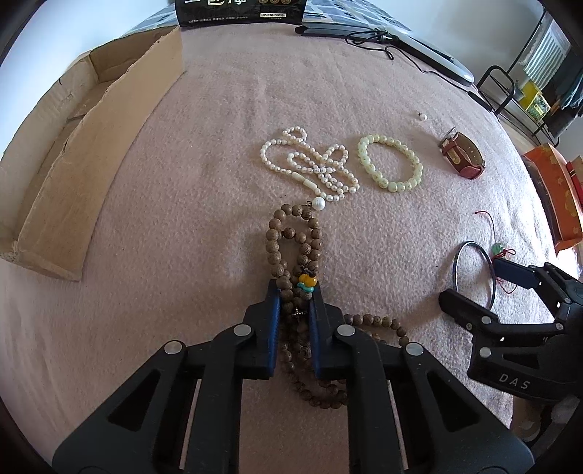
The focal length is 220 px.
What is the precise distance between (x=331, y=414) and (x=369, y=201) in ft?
0.461

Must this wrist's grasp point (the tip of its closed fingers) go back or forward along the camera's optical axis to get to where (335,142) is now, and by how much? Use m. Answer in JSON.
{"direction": "forward", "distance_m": 0.037}

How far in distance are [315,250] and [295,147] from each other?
81mm

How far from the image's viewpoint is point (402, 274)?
0.438 feet

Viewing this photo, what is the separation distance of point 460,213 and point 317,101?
6.61 inches

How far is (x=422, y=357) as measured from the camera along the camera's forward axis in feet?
0.197

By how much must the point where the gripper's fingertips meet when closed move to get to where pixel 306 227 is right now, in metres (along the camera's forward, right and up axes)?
(0.007, 0.009, 0.036)

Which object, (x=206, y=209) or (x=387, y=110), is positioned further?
(x=387, y=110)

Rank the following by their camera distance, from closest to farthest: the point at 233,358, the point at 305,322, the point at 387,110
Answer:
the point at 233,358
the point at 305,322
the point at 387,110

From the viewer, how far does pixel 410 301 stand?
12.7 cm

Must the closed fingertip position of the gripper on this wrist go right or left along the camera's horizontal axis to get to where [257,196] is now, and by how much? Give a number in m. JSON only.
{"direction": "left", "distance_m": 0.022}

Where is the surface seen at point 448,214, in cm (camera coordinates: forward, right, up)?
(15.7, 13.2, 1.3)

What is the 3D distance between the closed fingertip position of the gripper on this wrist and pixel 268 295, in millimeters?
29

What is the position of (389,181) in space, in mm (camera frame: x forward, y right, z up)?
(159, 75, 37)

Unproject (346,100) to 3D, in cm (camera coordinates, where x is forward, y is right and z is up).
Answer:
(19.4, 5.4, 13.0)

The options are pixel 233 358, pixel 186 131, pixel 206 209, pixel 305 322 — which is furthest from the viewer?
pixel 186 131

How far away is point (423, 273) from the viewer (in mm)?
135

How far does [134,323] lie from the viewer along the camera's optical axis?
0.102 metres

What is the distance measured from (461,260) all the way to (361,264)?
0.312 feet

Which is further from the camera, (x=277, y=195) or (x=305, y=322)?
(x=277, y=195)

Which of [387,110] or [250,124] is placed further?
[387,110]

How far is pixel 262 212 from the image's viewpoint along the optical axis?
137mm

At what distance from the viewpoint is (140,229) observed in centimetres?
12.3

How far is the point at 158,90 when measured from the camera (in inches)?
6.12

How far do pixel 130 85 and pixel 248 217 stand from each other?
14.2 centimetres

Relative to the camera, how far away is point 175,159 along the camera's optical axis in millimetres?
145

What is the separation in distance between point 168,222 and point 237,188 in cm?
5.1
